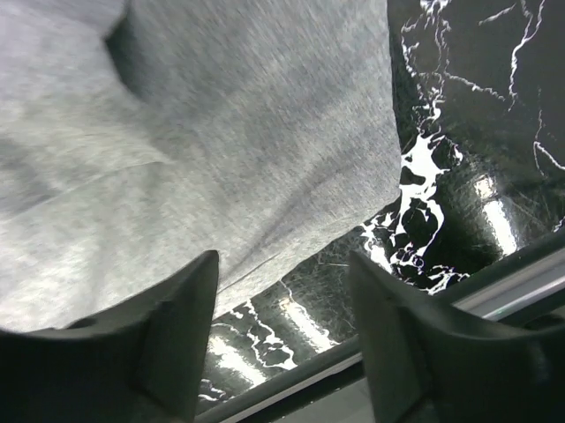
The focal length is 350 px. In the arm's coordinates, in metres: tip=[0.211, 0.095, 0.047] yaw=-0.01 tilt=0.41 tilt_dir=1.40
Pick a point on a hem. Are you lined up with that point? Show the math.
Hem: pixel (291, 256)
Where the gripper would land: (277, 218)
Gap right in the image ≈ 0.008 m
Gap up in the image ≈ -0.025 m
Image right, in the arm's axes = (cos(yaw), sin(yaw)) = (cos(-0.01), sin(-0.01)) = (1.000, -0.010)
Image up, in the arm's axes = (-sin(yaw), cos(yaw)) = (0.010, 1.000)
Move = gap right · image right + gap up · image up = 0.008 · (1.000, -0.010) + (-0.025) · (0.010, 1.000) = (0.008, -0.025) m
New position = tip + move = (0.211, 0.095) + (0.008, -0.025) = (0.219, 0.070) m
Distance to move = √(0.008² + (-0.025)²) = 0.026 m
Lined up (within 0.02 m)? 0.026 ≥ 0.02, so no
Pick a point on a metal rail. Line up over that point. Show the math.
Metal rail: pixel (512, 292)
Where the gripper would land: (277, 218)
Gap right in the image ≈ 0.164 m
Gap up in the image ≈ -0.072 m
Image right, in the arm's axes = (cos(yaw), sin(yaw)) = (cos(-0.01), sin(-0.01)) = (1.000, -0.010)
Image up, in the arm's axes = (-sin(yaw), cos(yaw)) = (0.010, 1.000)
Move = gap right · image right + gap up · image up = 0.164 · (1.000, -0.010) + (-0.072) · (0.010, 1.000) = (0.163, -0.074) m
New position = tip + move = (0.211, 0.095) + (0.163, -0.074) = (0.374, 0.021) m
Distance to move = √(0.163² + (-0.074)²) = 0.179 m
Lined up before the move (within 0.02 m)? 0.179 ≥ 0.02, so no
